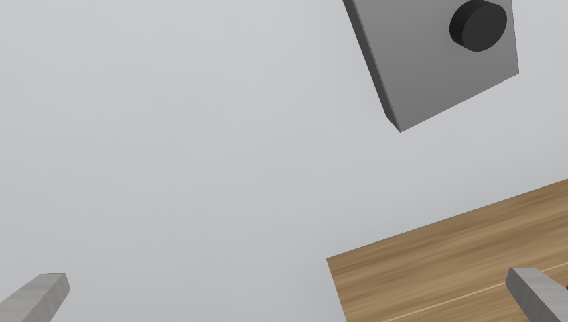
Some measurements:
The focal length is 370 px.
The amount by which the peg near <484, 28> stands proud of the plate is 9 mm.
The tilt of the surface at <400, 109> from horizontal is 0°.
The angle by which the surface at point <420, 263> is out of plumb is 0°.
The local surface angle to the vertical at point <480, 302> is 90°.
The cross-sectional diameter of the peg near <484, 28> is 16 mm.
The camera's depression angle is 55°.
